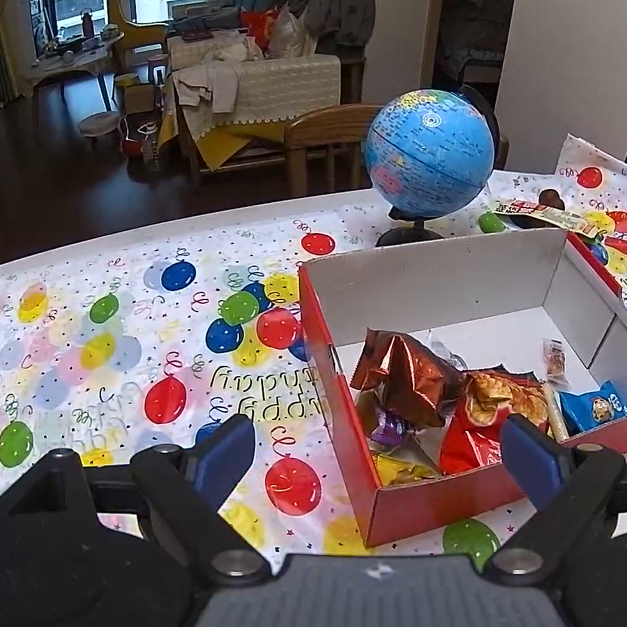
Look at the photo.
With respect to the blue globe, the balloon-print cloth at (x=112, y=347) is positioned to the left in the frame.
The blue globe is the target; the vertical direction the balloon-print cloth at (x=112, y=347) needs to travel in the image is up.
